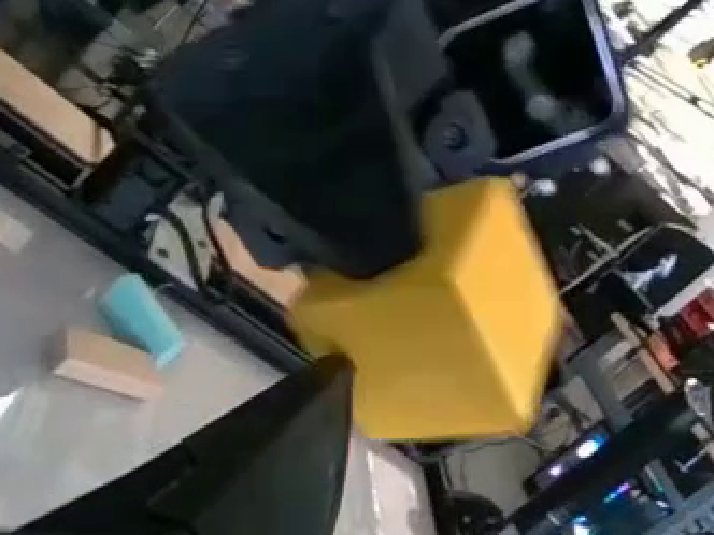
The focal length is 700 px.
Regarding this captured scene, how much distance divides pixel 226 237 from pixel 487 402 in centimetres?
58.0

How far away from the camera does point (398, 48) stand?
0.498 feet

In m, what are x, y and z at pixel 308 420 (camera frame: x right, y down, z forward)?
(-0.006, 0.019, 0.087)

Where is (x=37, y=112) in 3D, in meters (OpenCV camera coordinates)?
(-0.260, -0.128, 0.616)

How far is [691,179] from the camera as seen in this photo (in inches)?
164.79

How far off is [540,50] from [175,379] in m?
0.381

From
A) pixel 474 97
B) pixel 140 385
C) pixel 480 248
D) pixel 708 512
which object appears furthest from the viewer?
pixel 708 512

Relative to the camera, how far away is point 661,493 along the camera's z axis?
9.583 feet

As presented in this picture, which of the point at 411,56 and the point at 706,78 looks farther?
the point at 706,78

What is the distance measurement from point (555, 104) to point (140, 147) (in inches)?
15.34

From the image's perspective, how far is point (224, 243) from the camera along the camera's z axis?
2.172 ft

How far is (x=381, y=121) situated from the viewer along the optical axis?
130 mm

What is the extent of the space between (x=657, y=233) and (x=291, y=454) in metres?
3.953

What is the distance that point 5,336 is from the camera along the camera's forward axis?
0.418 metres

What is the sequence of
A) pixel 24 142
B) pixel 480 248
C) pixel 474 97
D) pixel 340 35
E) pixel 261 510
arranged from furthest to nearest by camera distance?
pixel 24 142, pixel 474 97, pixel 340 35, pixel 480 248, pixel 261 510

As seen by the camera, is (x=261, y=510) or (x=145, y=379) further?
(x=145, y=379)

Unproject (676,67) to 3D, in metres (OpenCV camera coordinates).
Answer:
(2.071, -1.302, 4.301)

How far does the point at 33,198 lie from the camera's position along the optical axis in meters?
0.520

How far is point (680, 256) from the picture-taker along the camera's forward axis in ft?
11.844

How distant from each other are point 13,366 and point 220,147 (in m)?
0.318

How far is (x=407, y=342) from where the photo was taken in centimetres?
10.6

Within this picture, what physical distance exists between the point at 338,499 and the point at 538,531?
2537mm

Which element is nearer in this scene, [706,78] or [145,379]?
[145,379]
